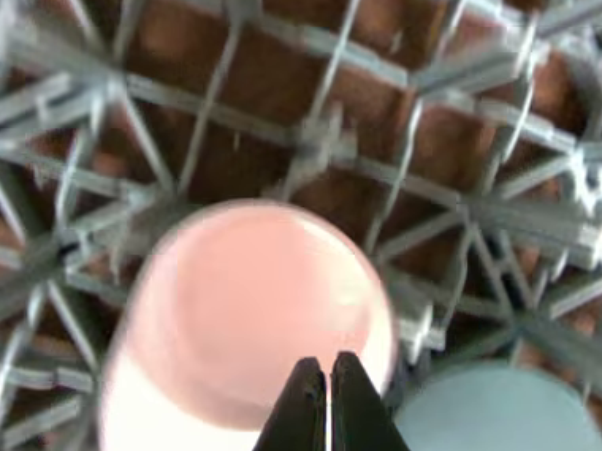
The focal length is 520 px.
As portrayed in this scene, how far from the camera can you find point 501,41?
12.3 cm

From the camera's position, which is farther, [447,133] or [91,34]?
[447,133]

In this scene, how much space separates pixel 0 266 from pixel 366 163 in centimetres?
14.5

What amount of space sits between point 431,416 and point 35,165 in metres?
0.164

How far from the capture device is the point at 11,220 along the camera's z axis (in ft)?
0.627

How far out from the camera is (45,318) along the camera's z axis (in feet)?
0.660

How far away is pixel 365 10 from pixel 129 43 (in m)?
0.091

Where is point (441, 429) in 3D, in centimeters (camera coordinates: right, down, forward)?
(4.6, 6.6, 16.6)

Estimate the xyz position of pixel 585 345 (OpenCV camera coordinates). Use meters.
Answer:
(0.098, 0.041, 0.172)

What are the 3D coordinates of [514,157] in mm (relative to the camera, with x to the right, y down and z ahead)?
(88, -28, 207)

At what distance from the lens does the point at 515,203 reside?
0.575 feet

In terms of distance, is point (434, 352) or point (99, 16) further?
point (434, 352)

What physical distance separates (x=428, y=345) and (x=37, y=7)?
0.642 ft

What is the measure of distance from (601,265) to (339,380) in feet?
0.584

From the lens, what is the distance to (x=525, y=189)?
8.13 inches

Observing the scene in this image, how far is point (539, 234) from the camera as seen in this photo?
152 millimetres

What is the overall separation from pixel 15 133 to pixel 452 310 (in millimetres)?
177

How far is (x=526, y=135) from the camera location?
7.91 inches

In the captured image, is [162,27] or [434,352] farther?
[434,352]

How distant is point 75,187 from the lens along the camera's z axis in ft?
0.615

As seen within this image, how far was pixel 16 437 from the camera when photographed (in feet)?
0.665
